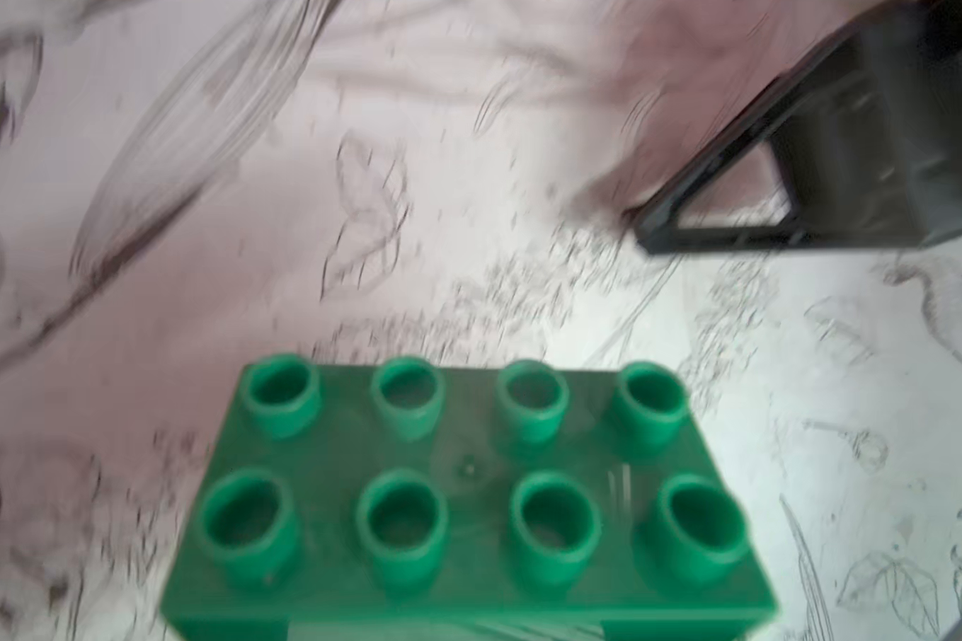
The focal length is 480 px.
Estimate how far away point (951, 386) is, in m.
0.259
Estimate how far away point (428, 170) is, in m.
0.206
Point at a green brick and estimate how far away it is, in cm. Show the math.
Position in the image: (330, 475)
Endpoints: (191, 513), (742, 517)
Apparent size = sqrt((742 - 191)**2 + (517 - 513)**2) = 551 px
True size ~ 6.3 cm
Distance from the camera = focal length * true size / apparent size = 480 * 6.3 / 551 = 5.5 cm
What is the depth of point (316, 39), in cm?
20.0
